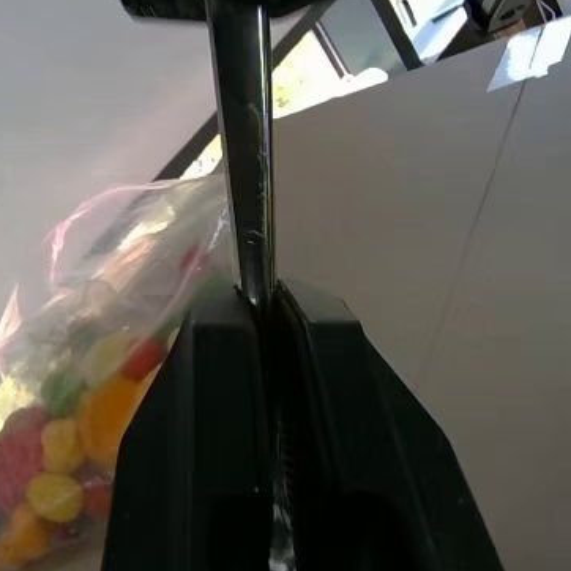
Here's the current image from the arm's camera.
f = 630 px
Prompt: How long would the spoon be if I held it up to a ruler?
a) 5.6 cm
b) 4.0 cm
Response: b

